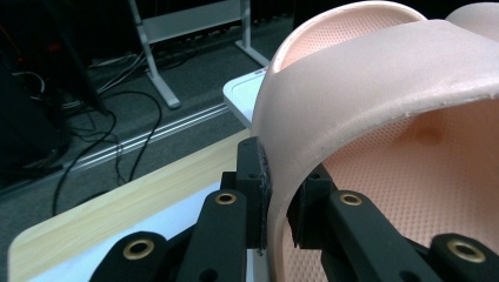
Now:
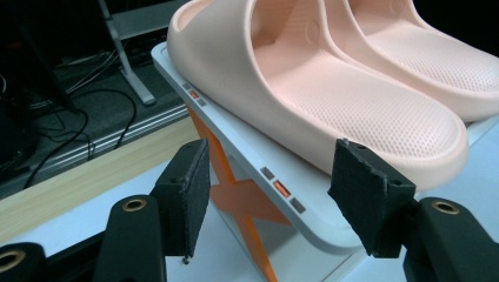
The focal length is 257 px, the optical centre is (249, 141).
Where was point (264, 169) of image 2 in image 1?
hidden
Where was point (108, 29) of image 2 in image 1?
[138, 34]
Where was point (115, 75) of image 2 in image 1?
[142, 77]
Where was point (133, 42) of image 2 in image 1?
[160, 45]
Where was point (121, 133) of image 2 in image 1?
[148, 135]
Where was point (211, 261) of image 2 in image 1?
out of view
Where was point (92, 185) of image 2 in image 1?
[146, 201]
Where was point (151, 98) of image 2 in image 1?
[176, 101]
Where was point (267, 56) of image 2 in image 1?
hidden
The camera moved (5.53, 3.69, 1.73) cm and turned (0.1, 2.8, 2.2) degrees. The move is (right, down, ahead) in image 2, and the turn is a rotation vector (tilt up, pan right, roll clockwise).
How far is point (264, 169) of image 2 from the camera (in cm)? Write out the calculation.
In image 1: hidden, so can't triangulate
Depth: about 15.6 cm
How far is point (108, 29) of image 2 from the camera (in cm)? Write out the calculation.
In image 1: (138, 34)
Lens distortion: small
Without the rotation = (138, 34) rotated by (-0.1, -2.8, -2.2) degrees = (119, 37)
Parallax in x = 119 - 108 = 11 px
Pixels from centre = 119 - 249 = -130 px
Depth = (focal length * move right - pixels from centre * move ahead) / parallax = (257 * 5.53 - (-130) * 1.73) / 11 = (1421.21 - (-224.9)) / 11 = 1646.11 / 11 = 149.6 cm
